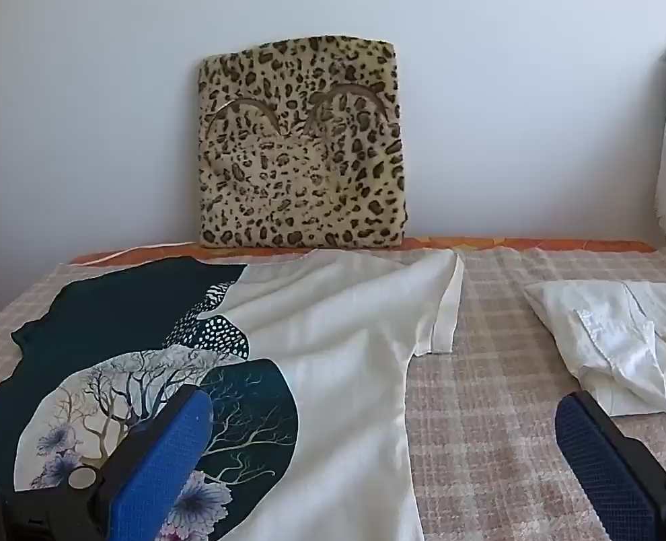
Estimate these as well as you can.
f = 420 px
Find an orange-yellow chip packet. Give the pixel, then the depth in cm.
No orange-yellow chip packet in this image.
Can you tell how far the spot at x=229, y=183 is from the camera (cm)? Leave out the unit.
69.8
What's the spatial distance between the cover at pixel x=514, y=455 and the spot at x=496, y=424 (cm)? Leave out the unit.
3.6
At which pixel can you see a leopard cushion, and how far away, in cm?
x=305, y=145, 67.2 cm
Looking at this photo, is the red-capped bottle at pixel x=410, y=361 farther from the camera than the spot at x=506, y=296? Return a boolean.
Not in frame.
